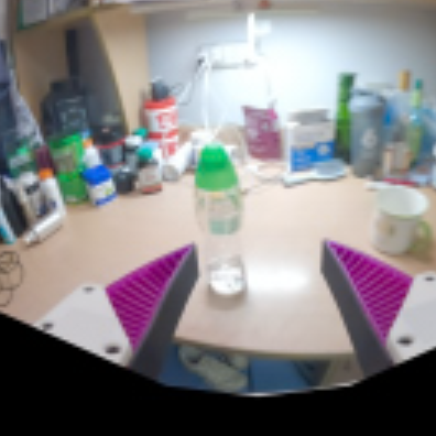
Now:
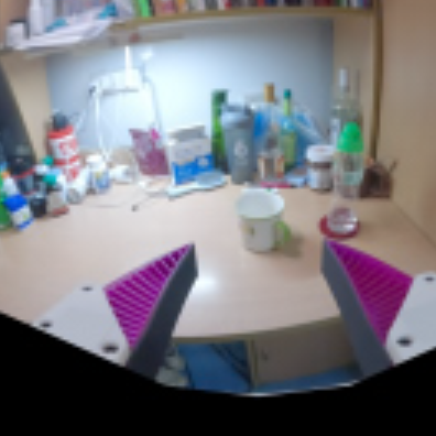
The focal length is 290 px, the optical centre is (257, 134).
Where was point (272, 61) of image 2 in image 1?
[395, 49]
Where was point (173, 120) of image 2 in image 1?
[286, 102]
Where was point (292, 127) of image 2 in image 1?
[418, 120]
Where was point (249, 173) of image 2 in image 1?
[371, 166]
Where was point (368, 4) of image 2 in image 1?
out of view
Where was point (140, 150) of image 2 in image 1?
[251, 130]
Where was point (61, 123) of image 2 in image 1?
[161, 93]
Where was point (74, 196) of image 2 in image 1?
[170, 174]
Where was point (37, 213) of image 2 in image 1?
[122, 188]
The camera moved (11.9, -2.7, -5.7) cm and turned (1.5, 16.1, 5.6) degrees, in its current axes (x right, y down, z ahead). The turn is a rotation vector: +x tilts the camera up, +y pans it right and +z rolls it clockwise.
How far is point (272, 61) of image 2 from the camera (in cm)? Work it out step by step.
Same point in image 1: (395, 49)
Lens distortion: too large to triangulate
Estimated depth ≈ 101.2 cm
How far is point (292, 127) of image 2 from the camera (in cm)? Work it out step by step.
Same point in image 1: (418, 120)
Lens distortion: too large to triangulate
Estimated depth ≈ 83.1 cm
